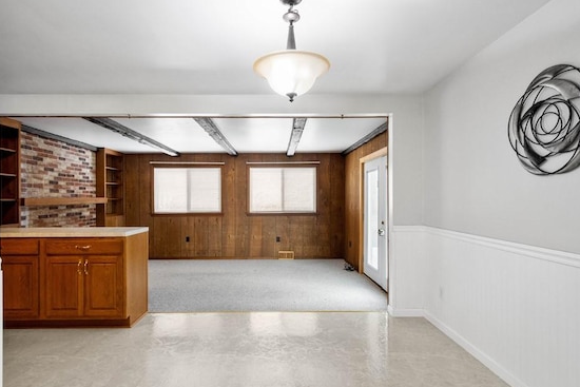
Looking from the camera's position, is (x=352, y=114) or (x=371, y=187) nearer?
(x=352, y=114)

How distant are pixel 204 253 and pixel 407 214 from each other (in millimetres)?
5198

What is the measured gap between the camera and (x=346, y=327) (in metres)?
3.53

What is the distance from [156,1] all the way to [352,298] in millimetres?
3956

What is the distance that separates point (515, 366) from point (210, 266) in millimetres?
5579

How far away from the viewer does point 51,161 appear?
5.52m

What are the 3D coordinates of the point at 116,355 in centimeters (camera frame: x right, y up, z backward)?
(-143, -134, -285)

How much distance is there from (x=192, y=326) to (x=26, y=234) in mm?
1846

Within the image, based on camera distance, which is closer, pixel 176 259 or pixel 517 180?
pixel 517 180

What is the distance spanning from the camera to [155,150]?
24.0 ft

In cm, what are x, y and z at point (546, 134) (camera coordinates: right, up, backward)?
(151, 35, -217)

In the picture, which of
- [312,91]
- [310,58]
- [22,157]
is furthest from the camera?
[22,157]

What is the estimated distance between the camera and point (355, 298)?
470cm

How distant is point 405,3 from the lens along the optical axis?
215 cm

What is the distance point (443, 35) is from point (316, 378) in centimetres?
258

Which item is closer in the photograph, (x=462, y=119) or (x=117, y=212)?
(x=462, y=119)

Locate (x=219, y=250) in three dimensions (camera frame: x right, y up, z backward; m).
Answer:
(-1.57, -1.27, -7.85)

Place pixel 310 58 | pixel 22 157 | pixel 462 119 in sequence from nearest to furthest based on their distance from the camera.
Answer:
pixel 310 58, pixel 462 119, pixel 22 157

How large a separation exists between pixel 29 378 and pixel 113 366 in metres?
0.56

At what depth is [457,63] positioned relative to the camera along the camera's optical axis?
10.2ft

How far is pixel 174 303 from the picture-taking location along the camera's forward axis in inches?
175

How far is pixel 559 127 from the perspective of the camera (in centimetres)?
207

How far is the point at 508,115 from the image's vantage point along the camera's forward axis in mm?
2550
